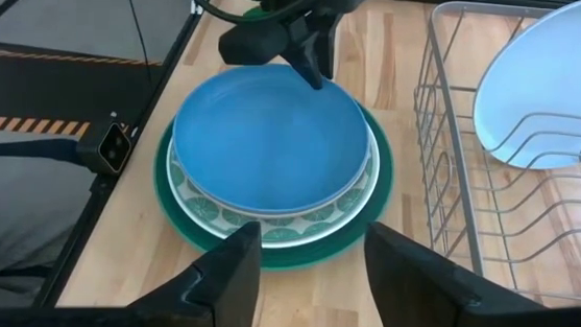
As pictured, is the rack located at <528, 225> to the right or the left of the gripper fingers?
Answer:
Right
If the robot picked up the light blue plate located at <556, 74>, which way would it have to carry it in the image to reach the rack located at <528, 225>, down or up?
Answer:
Down
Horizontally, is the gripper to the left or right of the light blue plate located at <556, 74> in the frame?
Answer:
Left
